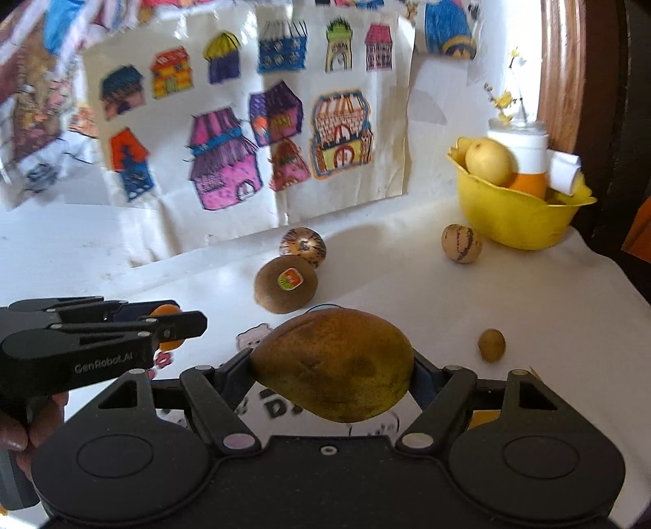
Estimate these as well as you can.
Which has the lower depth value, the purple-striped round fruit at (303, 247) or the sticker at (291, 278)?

the sticker

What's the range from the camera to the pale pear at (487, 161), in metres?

Roughly 0.278m.

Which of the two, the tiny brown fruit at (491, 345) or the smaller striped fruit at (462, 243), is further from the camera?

The smaller striped fruit, I'd say.

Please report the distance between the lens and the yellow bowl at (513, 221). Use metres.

Around 0.308m.

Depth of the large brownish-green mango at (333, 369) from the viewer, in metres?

I'd estimate 0.102m.

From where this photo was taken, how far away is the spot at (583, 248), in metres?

It's roughly 0.342m from the lens.

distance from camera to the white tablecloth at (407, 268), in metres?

Close to 0.344m.

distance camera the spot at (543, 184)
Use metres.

I'd estimate 0.301m.

